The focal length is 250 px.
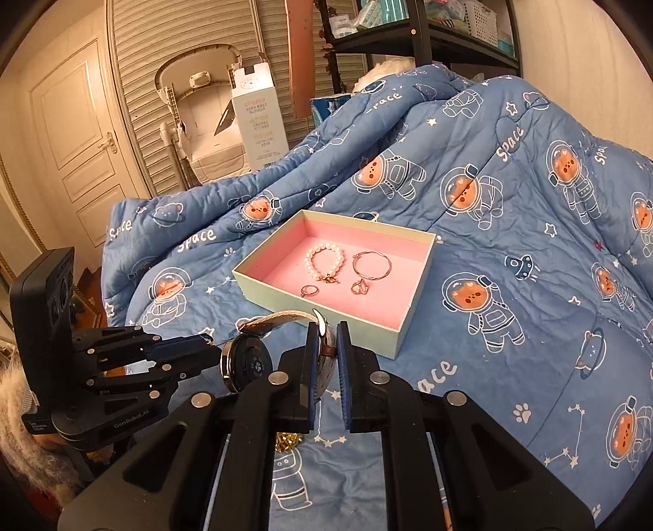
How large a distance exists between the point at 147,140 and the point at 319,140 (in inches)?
48.62

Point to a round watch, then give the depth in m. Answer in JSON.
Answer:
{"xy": [244, 363], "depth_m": 0.135}

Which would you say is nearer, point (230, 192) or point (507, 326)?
point (507, 326)

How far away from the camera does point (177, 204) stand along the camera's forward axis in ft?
1.173

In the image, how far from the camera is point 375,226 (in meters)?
0.320

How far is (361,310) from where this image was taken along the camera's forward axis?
27.4 centimetres

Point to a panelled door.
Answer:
(77, 134)

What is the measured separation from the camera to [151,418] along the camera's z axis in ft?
0.328

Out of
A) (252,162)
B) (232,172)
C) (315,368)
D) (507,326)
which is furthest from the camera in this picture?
(232,172)

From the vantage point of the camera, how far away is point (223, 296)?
310 mm

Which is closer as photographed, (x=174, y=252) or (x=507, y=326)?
(x=507, y=326)

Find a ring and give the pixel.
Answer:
(309, 290)

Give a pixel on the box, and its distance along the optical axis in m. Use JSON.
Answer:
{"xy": [367, 331], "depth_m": 0.209}

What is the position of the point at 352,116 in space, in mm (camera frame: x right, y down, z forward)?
(52, -291, 436)

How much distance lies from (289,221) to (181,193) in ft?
0.718

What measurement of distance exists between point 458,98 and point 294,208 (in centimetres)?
32.8

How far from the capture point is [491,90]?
0.263m

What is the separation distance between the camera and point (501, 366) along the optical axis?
0.604 feet

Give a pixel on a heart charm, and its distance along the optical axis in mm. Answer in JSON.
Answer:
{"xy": [359, 288], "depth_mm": 295}

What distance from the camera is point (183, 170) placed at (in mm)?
1114

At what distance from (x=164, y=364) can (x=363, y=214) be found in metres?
0.345

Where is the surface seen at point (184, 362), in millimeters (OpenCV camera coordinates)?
(-103, 73, 152)
